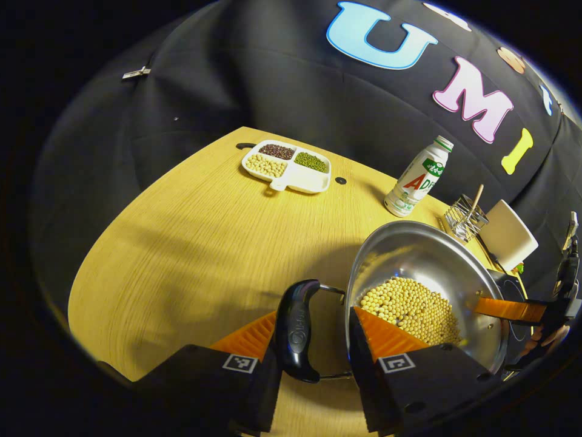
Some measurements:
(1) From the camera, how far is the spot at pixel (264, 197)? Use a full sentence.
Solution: In camera coordinates, the spot at pixel (264, 197) has a depth of 0.286 meters.
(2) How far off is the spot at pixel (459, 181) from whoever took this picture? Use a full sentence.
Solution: Relative to the camera, the spot at pixel (459, 181) sits at a depth of 0.477 meters.
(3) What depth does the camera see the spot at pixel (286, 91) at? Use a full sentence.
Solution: The camera is separated from the spot at pixel (286, 91) by 0.427 meters.
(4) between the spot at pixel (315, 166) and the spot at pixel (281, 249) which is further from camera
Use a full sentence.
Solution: Measured from the camera, the farther of the spot at pixel (315, 166) and the spot at pixel (281, 249) is the spot at pixel (315, 166).
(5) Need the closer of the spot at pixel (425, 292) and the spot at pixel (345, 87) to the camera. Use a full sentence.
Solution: Between the spot at pixel (345, 87) and the spot at pixel (425, 292), the nearer to the camera turns out to be the spot at pixel (425, 292).
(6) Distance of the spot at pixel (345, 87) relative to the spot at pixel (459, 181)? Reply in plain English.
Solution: Straight-line distance, the spot at pixel (459, 181) to the spot at pixel (345, 87): 0.519 meters.
